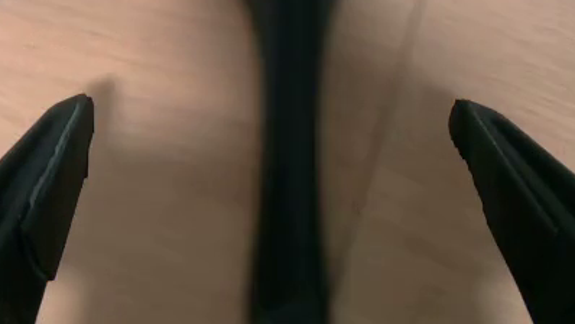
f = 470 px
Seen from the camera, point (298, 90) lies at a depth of 6in.
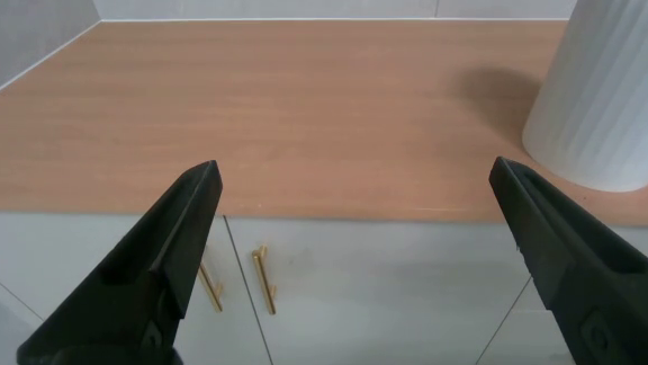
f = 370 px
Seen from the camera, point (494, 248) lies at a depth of 18in.
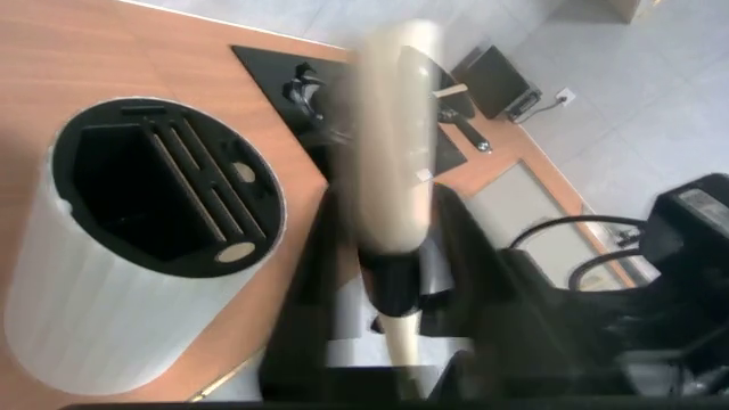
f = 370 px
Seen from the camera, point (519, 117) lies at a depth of 77in.
